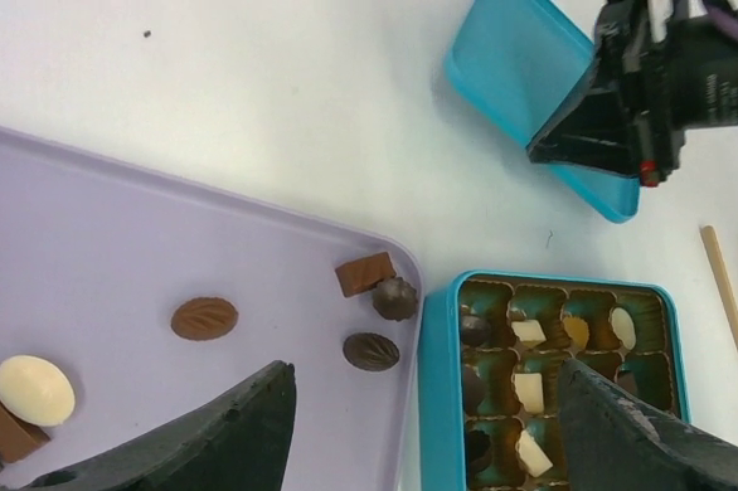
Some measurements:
**Question:** To close the sideways distance to the brown block at (17, 437), should the arm shift right or left as seen by the wrist camera?
A) left
B) right
**Answer:** A) left

**Question:** Moving the lavender tray at (68, 244) which way, right or left, would make it more off-centre in the picture?
A) left
B) right
**Answer:** A) left

